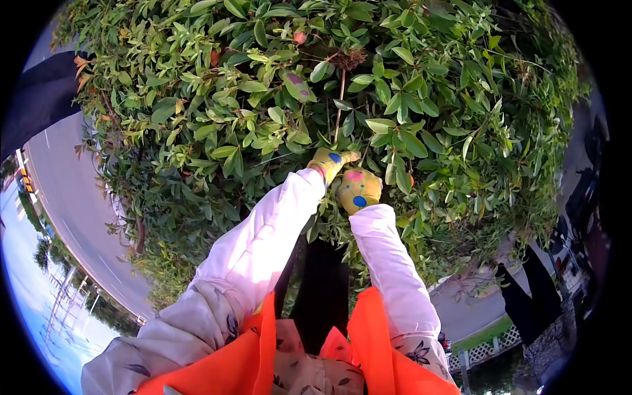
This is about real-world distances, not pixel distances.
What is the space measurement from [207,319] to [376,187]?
1.154 ft

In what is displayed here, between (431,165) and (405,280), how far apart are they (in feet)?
0.833

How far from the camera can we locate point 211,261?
0.222m

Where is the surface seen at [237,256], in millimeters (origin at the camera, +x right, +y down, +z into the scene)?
(-85, 78, 229)

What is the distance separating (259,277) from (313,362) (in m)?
0.142

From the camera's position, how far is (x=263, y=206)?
0.975 feet

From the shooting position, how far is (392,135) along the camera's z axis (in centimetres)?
28.2

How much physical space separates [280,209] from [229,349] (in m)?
0.201

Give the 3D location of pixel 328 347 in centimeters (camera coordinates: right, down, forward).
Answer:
(4.5, 32.7, 33.5)

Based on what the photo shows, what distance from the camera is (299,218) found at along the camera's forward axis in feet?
1.063

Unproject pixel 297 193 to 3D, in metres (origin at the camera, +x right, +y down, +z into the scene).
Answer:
(-0.014, 0.000, 0.326)

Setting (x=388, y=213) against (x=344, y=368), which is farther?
(x=388, y=213)

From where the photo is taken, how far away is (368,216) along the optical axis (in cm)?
33.9

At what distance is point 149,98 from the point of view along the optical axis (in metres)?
0.299

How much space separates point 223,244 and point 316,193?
0.179 meters

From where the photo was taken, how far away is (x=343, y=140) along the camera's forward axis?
1.420 ft

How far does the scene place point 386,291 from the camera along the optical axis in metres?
0.284

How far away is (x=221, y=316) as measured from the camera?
16.8 centimetres

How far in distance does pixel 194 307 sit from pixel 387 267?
0.285 meters
